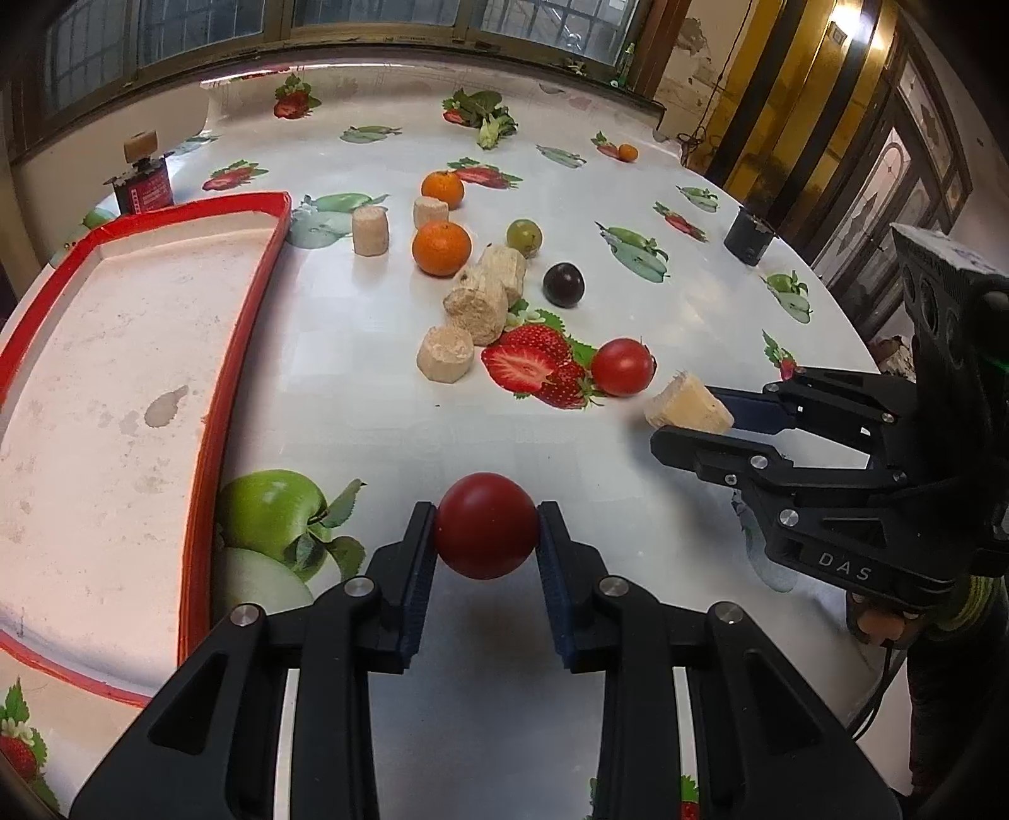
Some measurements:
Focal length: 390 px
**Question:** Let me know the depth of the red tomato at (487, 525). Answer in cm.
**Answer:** 10.4 centimeters.

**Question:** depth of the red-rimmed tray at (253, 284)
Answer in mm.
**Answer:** 162 millimeters.

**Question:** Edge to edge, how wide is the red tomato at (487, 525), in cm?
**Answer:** 3.1 centimeters.

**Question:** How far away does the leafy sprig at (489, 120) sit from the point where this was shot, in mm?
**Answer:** 429 millimeters.

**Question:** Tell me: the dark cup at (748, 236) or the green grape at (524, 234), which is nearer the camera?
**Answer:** The green grape.

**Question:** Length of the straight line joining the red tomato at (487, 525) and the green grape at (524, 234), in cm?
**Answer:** 21.5 centimeters.

